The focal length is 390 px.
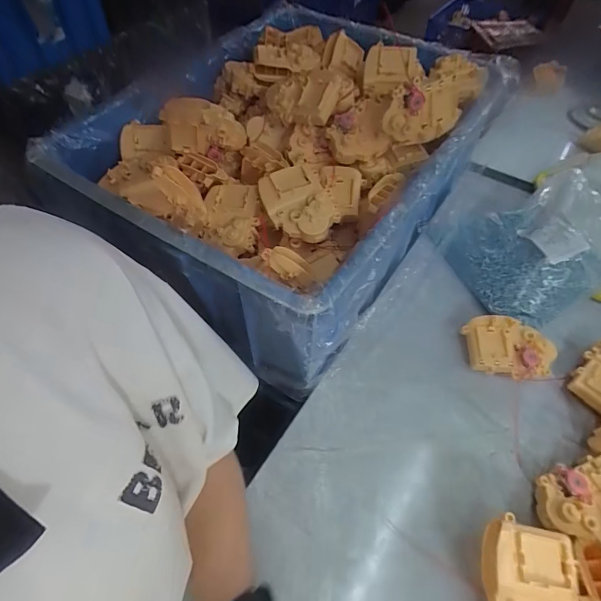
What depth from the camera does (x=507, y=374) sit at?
1.519 feet

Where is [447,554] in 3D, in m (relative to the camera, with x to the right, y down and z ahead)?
(0.138, 0.238, 0.368)

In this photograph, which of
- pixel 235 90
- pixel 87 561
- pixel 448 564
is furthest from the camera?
pixel 235 90

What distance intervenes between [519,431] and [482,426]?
0.130ft

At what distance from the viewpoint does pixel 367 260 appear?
13.68 inches

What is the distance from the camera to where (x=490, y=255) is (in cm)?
52.8

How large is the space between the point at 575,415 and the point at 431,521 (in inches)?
8.50

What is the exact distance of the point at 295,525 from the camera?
380 mm

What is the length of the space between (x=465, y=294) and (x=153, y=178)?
1.364 feet

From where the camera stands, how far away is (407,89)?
0.436m

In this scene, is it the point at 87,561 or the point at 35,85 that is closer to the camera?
the point at 87,561

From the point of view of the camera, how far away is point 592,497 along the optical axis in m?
0.375

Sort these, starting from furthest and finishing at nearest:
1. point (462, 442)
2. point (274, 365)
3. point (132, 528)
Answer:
1. point (274, 365)
2. point (462, 442)
3. point (132, 528)

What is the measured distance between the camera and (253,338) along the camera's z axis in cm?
44.1

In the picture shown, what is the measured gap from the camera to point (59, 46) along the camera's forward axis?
3.480ft

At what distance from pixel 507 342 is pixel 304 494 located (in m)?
0.295

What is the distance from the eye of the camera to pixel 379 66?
51.7 cm

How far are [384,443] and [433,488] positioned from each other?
62 millimetres

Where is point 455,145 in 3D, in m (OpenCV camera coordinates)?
(0.182, -0.183, 0.454)

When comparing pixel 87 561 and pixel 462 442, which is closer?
pixel 87 561

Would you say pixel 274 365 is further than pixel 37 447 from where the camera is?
Yes

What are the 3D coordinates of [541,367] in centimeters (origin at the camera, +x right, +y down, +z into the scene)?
(27.8, 7.6, 45.0)

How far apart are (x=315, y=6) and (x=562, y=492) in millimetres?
761
